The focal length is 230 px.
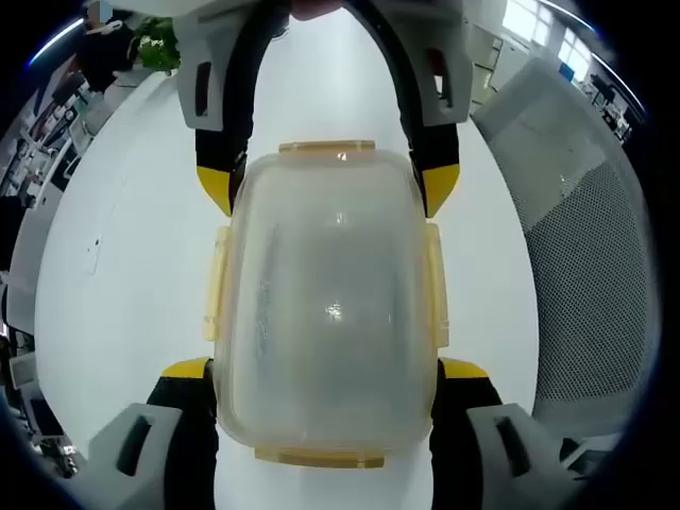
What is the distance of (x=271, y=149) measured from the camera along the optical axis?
231 millimetres

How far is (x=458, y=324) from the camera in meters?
0.158

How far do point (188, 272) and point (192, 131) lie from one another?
0.245 m

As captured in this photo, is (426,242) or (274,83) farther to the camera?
(274,83)

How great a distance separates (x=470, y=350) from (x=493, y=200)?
0.523 ft

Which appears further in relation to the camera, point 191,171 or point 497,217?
point 191,171

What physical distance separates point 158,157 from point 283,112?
8.59 inches

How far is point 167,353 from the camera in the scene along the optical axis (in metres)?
0.160

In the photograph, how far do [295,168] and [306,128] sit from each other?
0.409 ft

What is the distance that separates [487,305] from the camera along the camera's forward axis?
6.32 inches

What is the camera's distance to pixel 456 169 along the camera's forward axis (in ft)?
0.315

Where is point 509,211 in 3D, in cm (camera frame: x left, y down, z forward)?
(-19.5, -4.9, 19.0)

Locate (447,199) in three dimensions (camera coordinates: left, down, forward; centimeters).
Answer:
(-11.3, -5.6, 19.8)

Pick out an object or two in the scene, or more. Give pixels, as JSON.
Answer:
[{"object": "grey mesh chair", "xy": [595, 244]}, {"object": "white table", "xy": [138, 266]}, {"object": "clear plastic food container", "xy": [329, 308]}]

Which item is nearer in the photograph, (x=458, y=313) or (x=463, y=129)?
(x=458, y=313)

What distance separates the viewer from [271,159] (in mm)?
154

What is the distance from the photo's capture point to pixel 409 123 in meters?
0.084

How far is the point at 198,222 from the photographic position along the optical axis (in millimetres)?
204
